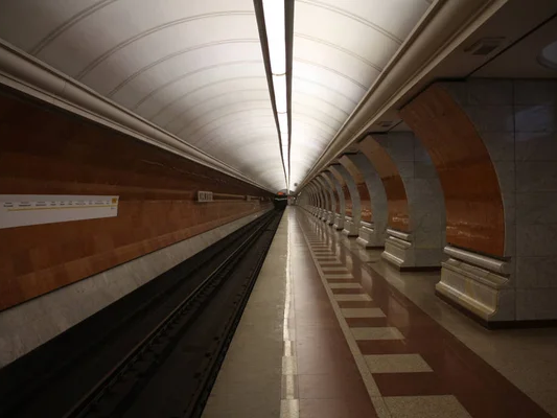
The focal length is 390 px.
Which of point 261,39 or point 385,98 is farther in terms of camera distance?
point 385,98

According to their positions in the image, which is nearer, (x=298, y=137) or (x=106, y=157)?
(x=106, y=157)

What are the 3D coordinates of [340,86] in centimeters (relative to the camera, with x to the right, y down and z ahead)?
(113, -225, 707)

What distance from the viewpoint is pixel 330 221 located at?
26.2m

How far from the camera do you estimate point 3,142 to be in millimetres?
4154

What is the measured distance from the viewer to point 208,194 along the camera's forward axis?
14439mm

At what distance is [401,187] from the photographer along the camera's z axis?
9.64m

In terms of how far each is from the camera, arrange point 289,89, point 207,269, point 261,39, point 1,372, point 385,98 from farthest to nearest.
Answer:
point 207,269 > point 289,89 > point 385,98 > point 261,39 > point 1,372

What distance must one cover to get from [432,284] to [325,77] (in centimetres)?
462

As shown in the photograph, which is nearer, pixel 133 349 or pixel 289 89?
pixel 133 349

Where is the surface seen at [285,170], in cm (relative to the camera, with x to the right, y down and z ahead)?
(53, -274, 2784)

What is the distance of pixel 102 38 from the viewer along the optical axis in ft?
14.0

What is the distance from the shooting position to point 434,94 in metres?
5.35

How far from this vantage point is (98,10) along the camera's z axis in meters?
3.88

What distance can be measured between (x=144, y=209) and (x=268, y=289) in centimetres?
338

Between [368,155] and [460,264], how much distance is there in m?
5.09

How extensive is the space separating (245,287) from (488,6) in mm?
6708

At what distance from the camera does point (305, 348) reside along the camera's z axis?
458 centimetres

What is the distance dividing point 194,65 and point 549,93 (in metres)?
5.09

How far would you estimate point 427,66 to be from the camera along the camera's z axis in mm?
4604

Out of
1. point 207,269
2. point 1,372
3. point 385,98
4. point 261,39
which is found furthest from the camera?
point 207,269

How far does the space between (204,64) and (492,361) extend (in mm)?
5617

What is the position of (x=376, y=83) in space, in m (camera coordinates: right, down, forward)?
(1.43, -1.84, 5.62)
